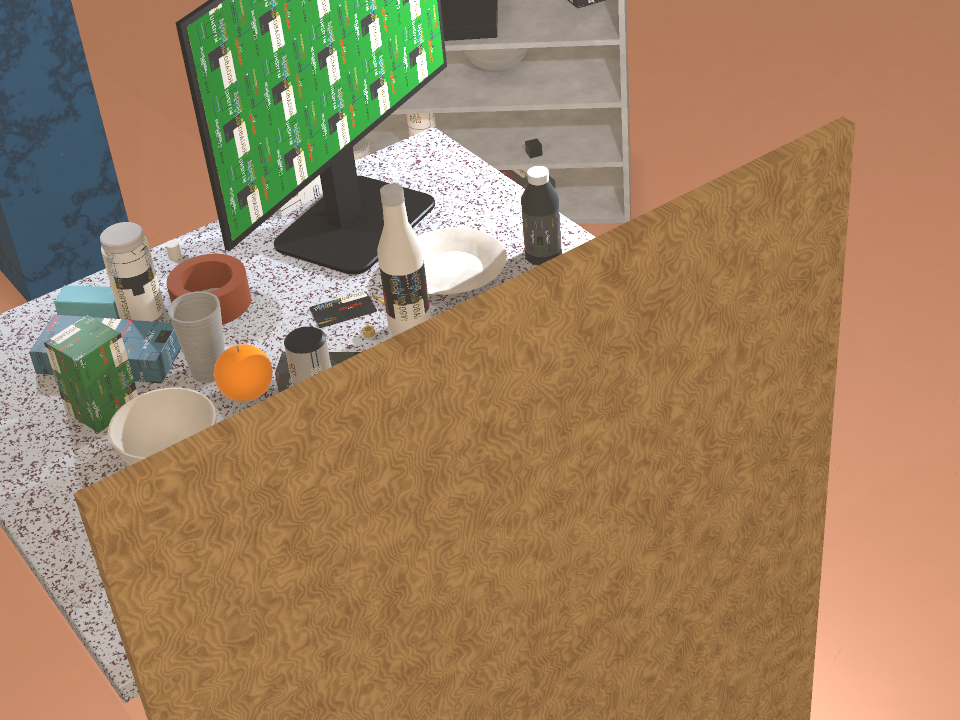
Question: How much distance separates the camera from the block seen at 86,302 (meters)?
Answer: It's roughly 2.30 m from the lens.

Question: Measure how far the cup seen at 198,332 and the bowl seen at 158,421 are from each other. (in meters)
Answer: About 0.13 m.

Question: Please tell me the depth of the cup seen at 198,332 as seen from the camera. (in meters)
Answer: 2.12 m.

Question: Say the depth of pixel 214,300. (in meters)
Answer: It's 2.15 m away.

